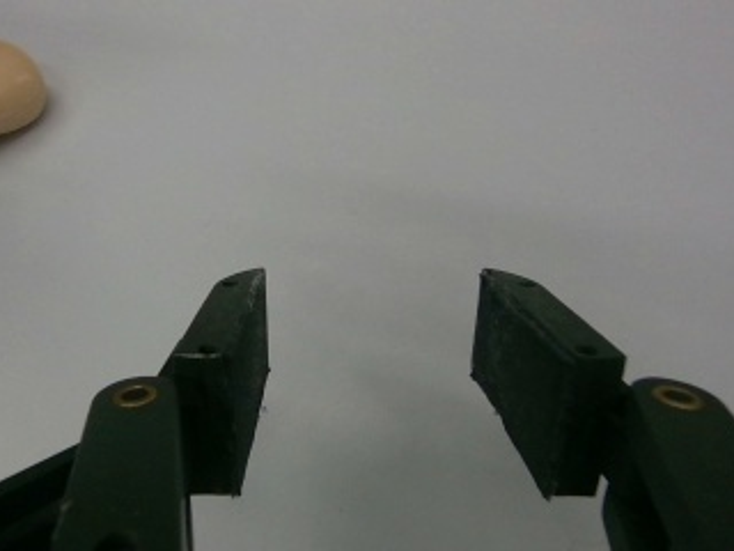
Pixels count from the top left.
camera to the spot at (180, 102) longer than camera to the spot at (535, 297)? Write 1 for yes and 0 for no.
1
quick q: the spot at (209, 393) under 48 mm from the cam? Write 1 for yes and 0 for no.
0
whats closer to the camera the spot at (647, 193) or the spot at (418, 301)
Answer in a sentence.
Pretty sure it's the spot at (418, 301).
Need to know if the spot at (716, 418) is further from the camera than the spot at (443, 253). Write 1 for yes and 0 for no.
0
